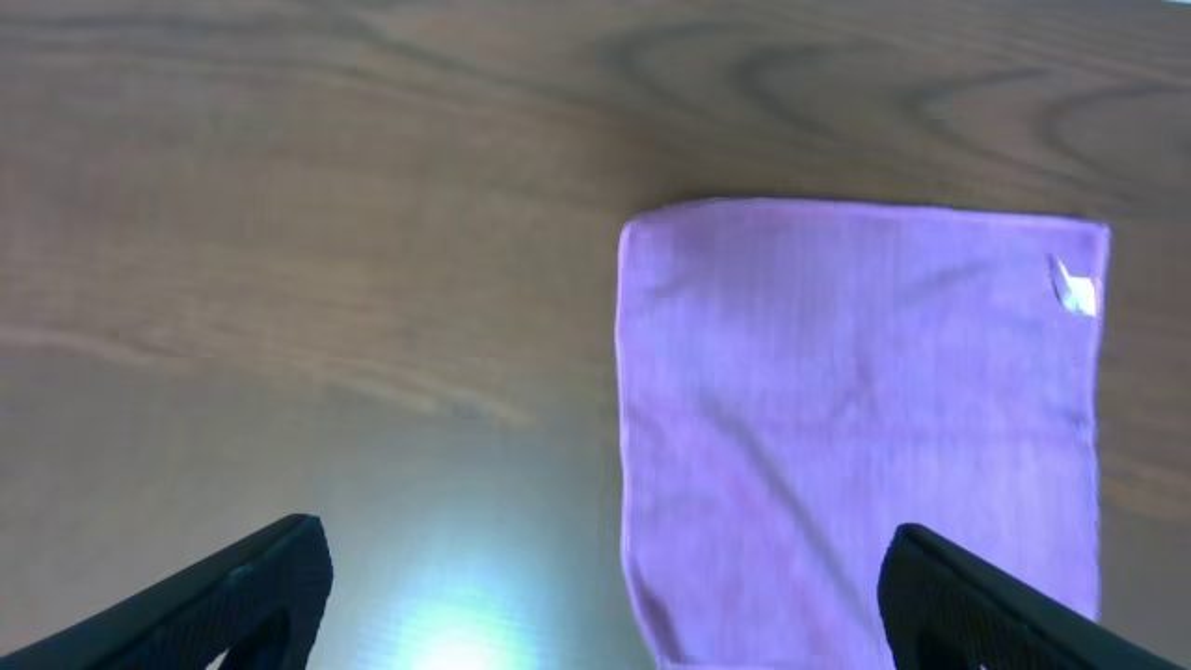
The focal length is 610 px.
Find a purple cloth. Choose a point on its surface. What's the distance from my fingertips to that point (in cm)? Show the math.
Where the fingertips would meet: pixel (594, 550), depth ≈ 9.5 cm
Purple cloth: pixel (858, 350), depth ≈ 37.2 cm
Forward = object depth − fingertip depth = 37.2 − 9.5 = 27.7 cm
Right of the fingertips ≈ 16.0 cm
Down from the fingertips ≈ -2.5 cm
Total distance = √(forward² + right² + down²) = √(27.7² + 16.0² + (-2.5)²) = 32.1 cm
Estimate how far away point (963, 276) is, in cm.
37.7
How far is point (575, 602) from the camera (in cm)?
35.3
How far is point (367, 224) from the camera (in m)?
0.386
